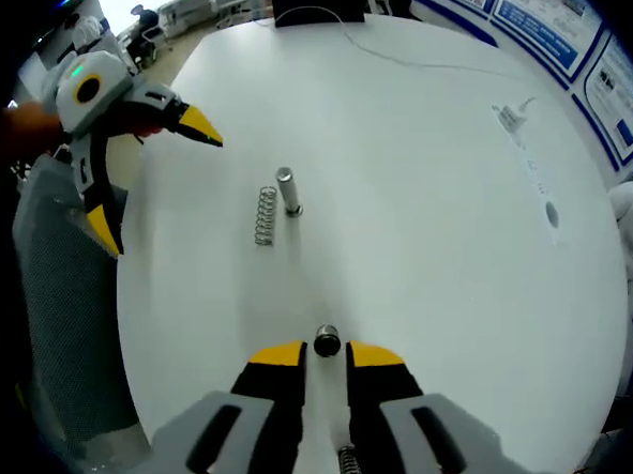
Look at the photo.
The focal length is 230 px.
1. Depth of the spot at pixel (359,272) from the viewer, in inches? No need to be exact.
7 inches.
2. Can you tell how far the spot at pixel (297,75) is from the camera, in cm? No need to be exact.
28 centimeters.
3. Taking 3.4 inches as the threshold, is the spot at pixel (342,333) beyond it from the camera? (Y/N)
Y.
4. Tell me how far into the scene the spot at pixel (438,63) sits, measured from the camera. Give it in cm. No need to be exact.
30 centimeters.
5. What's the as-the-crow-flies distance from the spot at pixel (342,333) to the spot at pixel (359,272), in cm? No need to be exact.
5 centimeters.
